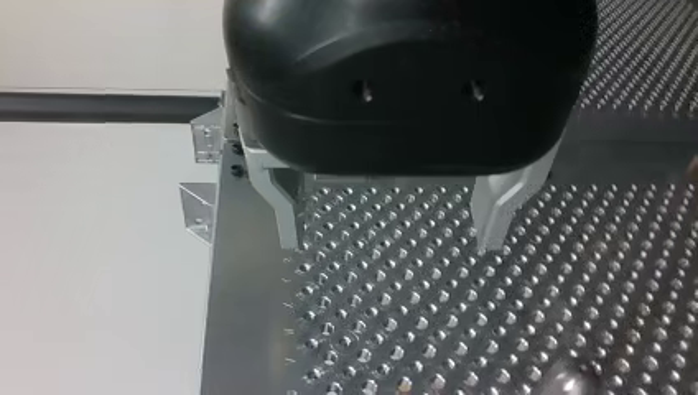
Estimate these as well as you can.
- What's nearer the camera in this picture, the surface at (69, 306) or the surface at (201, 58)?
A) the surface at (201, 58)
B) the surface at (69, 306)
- B)
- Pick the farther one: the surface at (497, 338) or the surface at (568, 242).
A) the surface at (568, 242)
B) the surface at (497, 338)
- A)
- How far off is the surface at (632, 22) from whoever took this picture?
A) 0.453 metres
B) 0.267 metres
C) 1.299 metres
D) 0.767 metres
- D)
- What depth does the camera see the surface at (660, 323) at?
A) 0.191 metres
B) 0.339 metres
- B)
